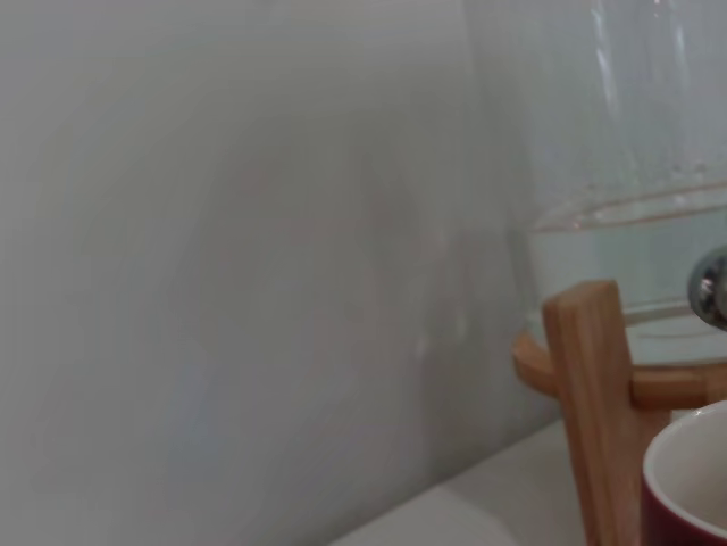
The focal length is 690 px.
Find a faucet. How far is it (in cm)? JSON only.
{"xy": [713, 289], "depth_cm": 25.2}
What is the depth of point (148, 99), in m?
0.346
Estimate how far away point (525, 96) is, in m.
0.457
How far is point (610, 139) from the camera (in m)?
0.424
